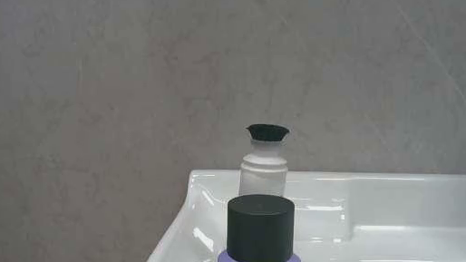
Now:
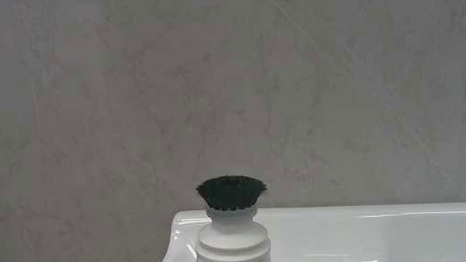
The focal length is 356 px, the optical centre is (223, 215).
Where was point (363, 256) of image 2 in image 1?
[332, 206]
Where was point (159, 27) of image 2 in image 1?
[192, 24]
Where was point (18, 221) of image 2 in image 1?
[49, 173]
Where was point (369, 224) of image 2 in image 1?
[337, 184]
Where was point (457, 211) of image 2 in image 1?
[397, 178]
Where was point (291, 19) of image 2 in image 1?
[292, 30]
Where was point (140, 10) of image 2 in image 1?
[179, 9]
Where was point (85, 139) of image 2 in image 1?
[120, 106]
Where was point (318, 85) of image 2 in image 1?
[307, 80]
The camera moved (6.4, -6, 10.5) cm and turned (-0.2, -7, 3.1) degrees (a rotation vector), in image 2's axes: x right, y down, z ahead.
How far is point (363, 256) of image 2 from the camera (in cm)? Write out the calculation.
Same point in image 1: (332, 206)
Lens distortion: small
Corrected for the turn = (332, 206) rotated by (0.2, 7, -3.1) degrees = (381, 197)
Disparity in y = 197 - 256 = -59 px
Pixels from centre = 197 - 215 = -18 px
Depth = (focal length * move down - pixels from centre * move ahead) / disparity = (356 * (-6) - (-18) * 10.5) / (-59) = (-2136 - (-189)) / (-59) = -1947 / (-59) = 33.0 cm
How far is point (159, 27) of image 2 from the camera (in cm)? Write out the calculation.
Same point in image 1: (192, 24)
Lens distortion: small
Corrected for the turn = (192, 24) rotated by (0.2, 7, -3.1) degrees = (225, 24)
Disparity in x = 225 - 159 = 66 px
Pixels from centre = 225 - 223 = 2 px
Depth = (focal length * move right - pixels from centre * move ahead) / disparity = (356 * 6.4 - 2 * 10.5) / 66 = (2278.4 - 21) / 66 = 2257.4 / 66 = 34.2 cm
